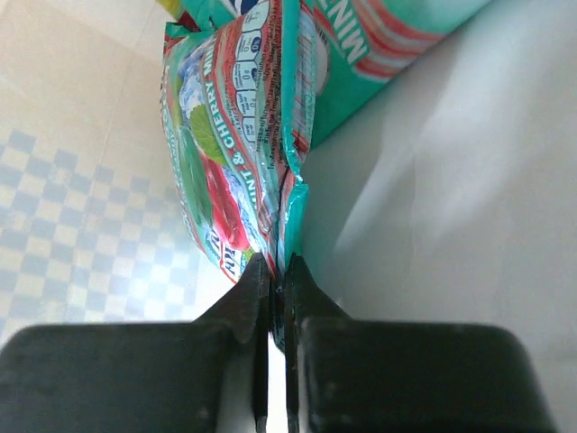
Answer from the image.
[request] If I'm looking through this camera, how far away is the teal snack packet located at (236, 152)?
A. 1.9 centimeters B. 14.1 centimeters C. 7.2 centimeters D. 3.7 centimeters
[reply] B. 14.1 centimeters
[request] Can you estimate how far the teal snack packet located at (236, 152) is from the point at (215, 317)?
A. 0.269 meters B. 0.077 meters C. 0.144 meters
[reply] B. 0.077 meters
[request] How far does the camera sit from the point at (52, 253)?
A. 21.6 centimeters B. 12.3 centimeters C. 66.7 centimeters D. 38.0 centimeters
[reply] D. 38.0 centimeters
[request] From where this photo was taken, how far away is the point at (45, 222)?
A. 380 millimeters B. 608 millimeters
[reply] A. 380 millimeters
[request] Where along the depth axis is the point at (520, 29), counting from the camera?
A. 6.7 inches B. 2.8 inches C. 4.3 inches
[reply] C. 4.3 inches
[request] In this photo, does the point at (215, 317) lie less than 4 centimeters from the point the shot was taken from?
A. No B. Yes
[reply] A. No
